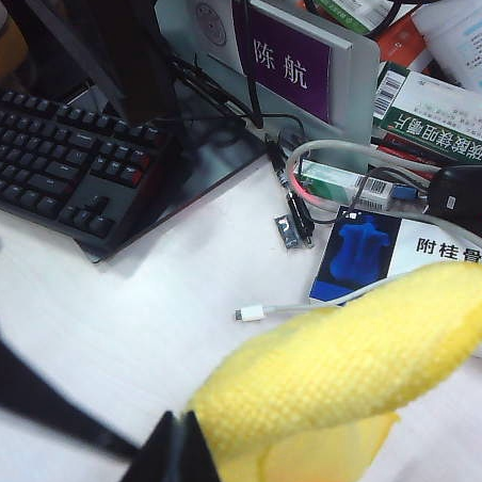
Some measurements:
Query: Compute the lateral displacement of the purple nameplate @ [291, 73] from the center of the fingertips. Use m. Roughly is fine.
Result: 0.06 right
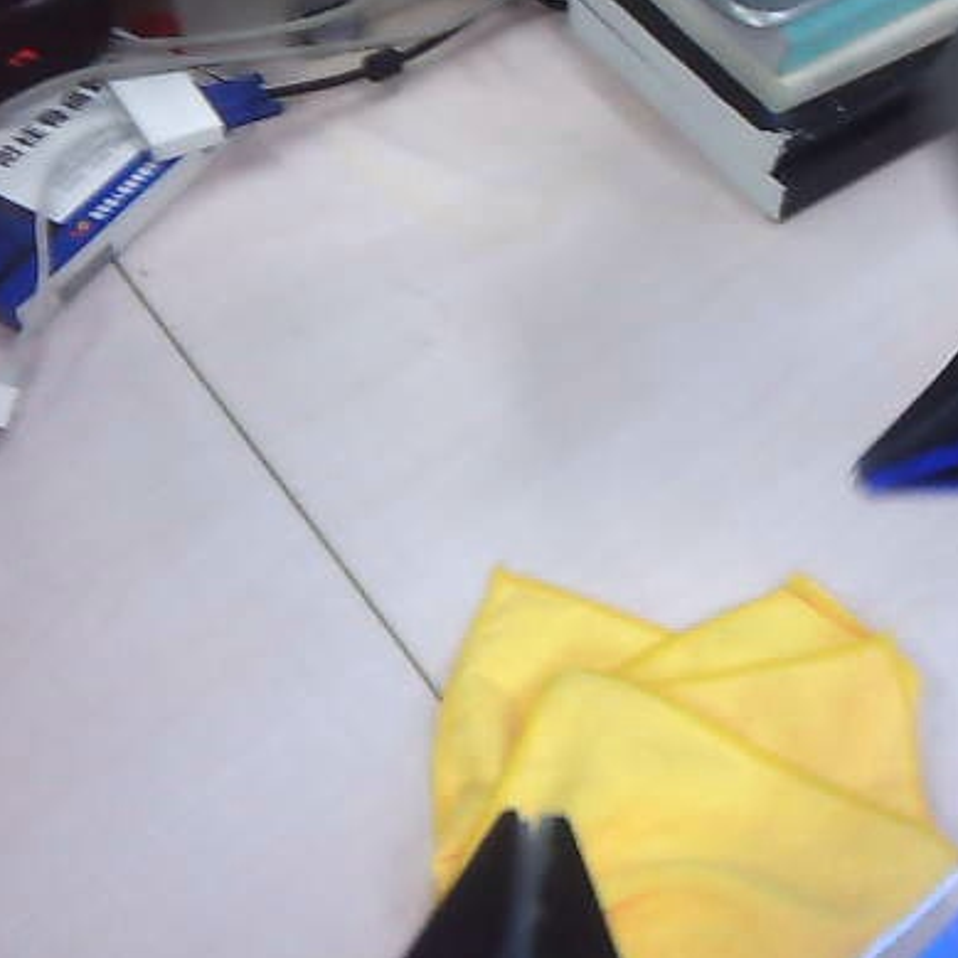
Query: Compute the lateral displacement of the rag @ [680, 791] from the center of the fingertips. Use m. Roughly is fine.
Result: 0.02 right
